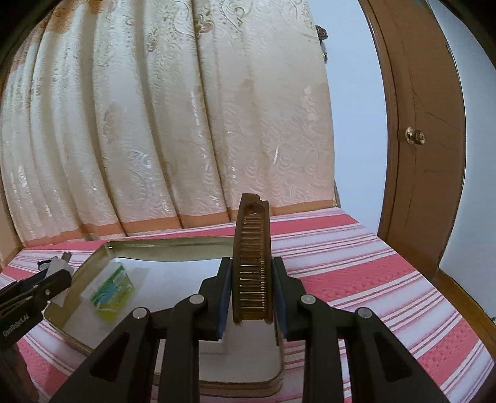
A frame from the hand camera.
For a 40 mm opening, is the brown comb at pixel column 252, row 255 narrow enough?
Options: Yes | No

Yes

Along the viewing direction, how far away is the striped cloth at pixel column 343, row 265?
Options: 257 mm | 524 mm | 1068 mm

257 mm

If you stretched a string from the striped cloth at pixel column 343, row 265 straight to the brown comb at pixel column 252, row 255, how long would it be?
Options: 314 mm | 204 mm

204 mm

